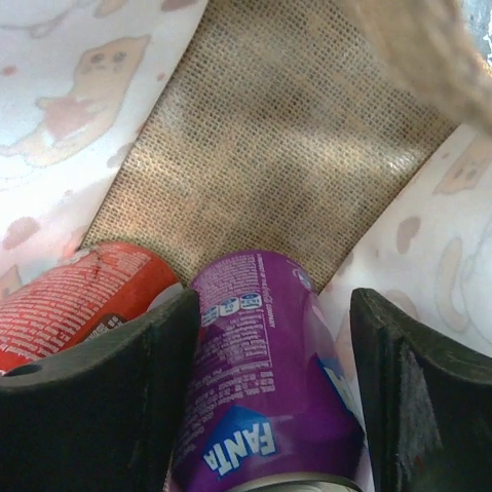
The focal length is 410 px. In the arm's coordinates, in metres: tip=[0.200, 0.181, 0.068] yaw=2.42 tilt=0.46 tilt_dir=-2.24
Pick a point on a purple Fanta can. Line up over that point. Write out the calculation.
Purple Fanta can: pixel (270, 420)
Going straight down, the gripper lands at: (275, 295)
Error right in the image ≈ 0.001 m
Error up in the image ≈ -0.007 m
Image right, in the arm's axes = (cos(yaw), sin(yaw)) = (cos(2.42), sin(2.42)) = (-0.751, 0.661)
Image up, in the arm's axes = (-sin(yaw), cos(yaw)) = (-0.661, -0.751)
Move = error right * image right + error up * image up = 0.001 * (-0.751, 0.661) + (-0.007) * (-0.661, -0.751) = (0.004, 0.006) m
Goal = tip + move = (0.200, 0.181) + (0.004, 0.006) = (0.204, 0.187) m
Length of the move = sqrt(0.004^2 + 0.006^2) = 0.007 m
Lined up already (within 0.02 m)? 0.007 < 0.02, so yes
